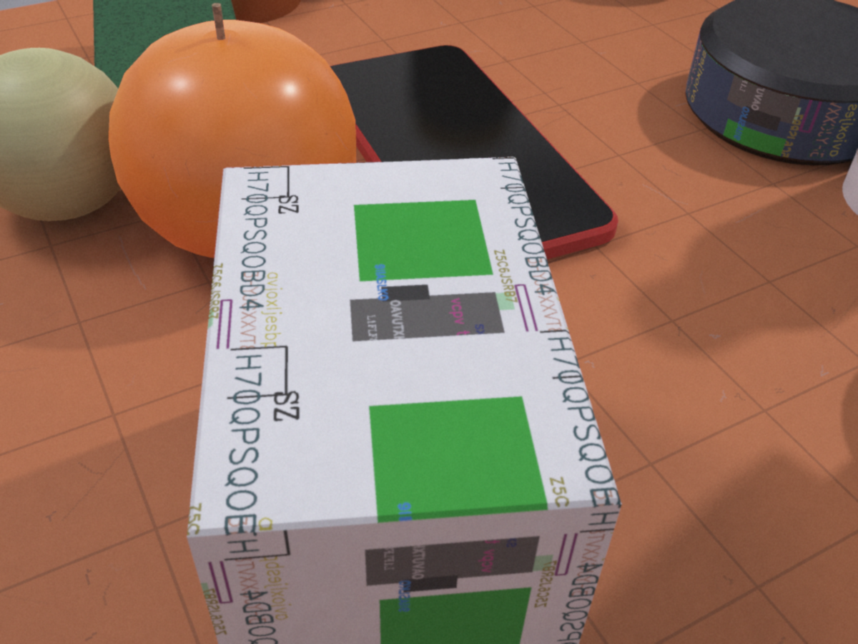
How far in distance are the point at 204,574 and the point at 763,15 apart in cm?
32.6

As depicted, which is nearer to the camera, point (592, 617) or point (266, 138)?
point (592, 617)

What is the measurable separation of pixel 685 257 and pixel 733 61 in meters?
0.088

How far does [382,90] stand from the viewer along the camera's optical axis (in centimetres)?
36.8

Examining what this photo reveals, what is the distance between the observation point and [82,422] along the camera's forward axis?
0.823ft

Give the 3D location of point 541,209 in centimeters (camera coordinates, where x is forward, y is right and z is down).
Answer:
(31.3, 3.9, -3.9)

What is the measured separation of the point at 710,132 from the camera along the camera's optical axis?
367 mm

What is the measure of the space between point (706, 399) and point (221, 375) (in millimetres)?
157

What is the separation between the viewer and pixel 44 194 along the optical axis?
285 mm

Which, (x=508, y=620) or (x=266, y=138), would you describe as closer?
(x=508, y=620)

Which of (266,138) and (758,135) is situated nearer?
(266,138)

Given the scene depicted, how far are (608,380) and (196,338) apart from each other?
126mm

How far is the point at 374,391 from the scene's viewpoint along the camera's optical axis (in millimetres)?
160

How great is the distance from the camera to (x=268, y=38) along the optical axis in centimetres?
26.8

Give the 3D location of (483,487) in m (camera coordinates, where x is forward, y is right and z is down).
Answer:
(0.146, 0.009, 0.027)

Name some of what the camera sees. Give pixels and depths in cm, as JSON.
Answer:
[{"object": "box", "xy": [392, 415], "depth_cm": 15.6}]

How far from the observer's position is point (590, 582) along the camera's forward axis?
16.2 centimetres

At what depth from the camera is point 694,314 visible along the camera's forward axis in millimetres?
289
